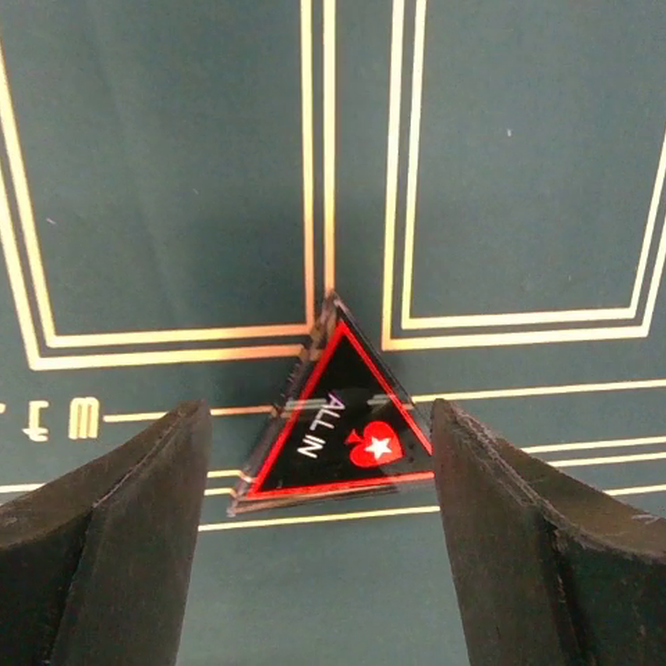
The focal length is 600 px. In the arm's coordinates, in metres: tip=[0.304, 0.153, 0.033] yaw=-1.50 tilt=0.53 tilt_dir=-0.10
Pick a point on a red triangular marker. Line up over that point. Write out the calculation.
Red triangular marker: at (344, 444)
Going straight down, the gripper lands at: (311, 420)
Error right in the picture ≈ 0.009 m
Error up in the picture ≈ -0.008 m
Picture right, in the arm's axes = (cos(yaw), sin(yaw)) = (cos(-1.50), sin(-1.50)) = (0.071, -0.997)
Picture up, in the arm's axes = (-sin(yaw), cos(yaw)) = (0.997, 0.071)
Move = error right × picture right + error up × picture up = 0.009 × (0.071, -0.997) + (-0.008) × (0.997, 0.071) = (-0.007, -0.010) m
New position = tip + move = (0.304, 0.153) + (-0.007, -0.010) = (0.297, 0.143) m
Distance to move = √((-0.007)² + (-0.010)²) = 0.012 m
Lined up to begin with (within 0.02 m)? 0.012 < 0.02, so yes
